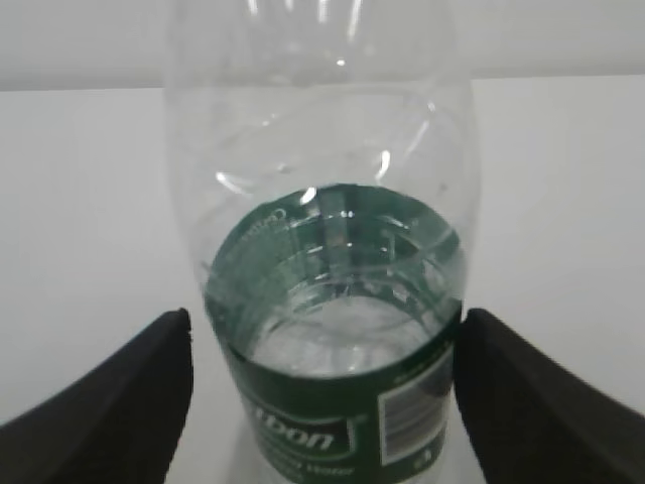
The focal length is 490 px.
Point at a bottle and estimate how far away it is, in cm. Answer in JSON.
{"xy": [324, 146], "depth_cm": 30.6}
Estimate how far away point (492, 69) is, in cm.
37.0
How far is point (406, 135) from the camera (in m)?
0.31
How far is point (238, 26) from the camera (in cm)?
38.0
